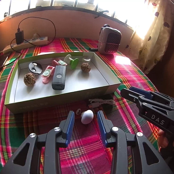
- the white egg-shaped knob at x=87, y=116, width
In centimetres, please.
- 2.1 cm.
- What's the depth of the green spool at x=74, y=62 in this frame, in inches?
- 8.3 in.
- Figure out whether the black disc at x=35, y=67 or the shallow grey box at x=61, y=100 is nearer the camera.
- The shallow grey box.
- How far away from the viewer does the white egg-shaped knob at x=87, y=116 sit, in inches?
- 5.1 in.
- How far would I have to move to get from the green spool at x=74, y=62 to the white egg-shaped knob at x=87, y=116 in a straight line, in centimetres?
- 14.6 cm.
